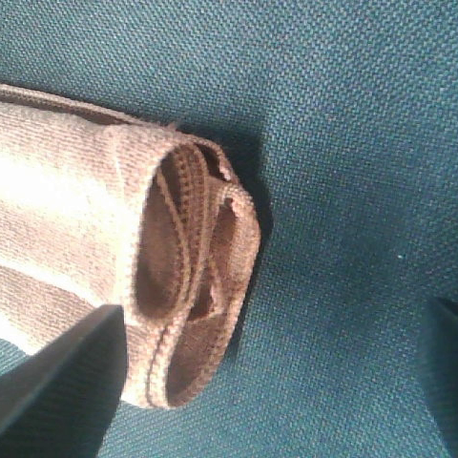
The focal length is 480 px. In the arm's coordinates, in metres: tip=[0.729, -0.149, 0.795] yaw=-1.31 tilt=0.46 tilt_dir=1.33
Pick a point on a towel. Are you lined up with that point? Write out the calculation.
Towel: pixel (95, 205)
Where the gripper would land: (316, 290)
Gap right in the picture ~ -0.051 m
Gap up in the picture ~ 0.030 m
Picture right, in the arm's axes = (cos(yaw), sin(yaw)) = (cos(-1.31), sin(-1.31)) = (0.258, -0.966)
Picture up, in the arm's axes = (-sin(yaw), cos(yaw)) = (0.966, 0.258)
Move = gap right * picture right + gap up * picture up = -0.051 * (0.258, -0.966) + 0.030 * (0.966, 0.258) = (0.016, 0.057) m
Target = tip + move = (0.729, -0.149) + (0.016, 0.057) = (0.745, -0.092) m
Length of the move = sqrt(0.016**2 + 0.057**2) = 0.059 m
Lined up (within 0.02 m)? 0.059 >= 0.02, so no
